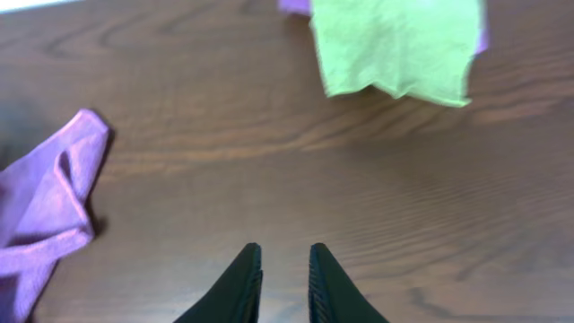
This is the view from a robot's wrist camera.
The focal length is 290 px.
So how far away from us is the spot at pixel (320, 74) in this picture in cm?
Answer: 42cm
The spot at pixel (165, 39) and the spot at pixel (30, 200): which one is nearer to the camera?
Answer: the spot at pixel (30, 200)
distance the spot at pixel (320, 74) and the spot at pixel (30, 200)
Answer in cm.
Answer: 43cm
distance camera the spot at pixel (494, 76)
Answer in cm.
Answer: 40cm
How much distance separates the camera from the spot at pixel (375, 121) in cm?
Answer: 39cm
At what distance from the camera does the spot at pixel (98, 144) appear in cm?
Answer: 40cm
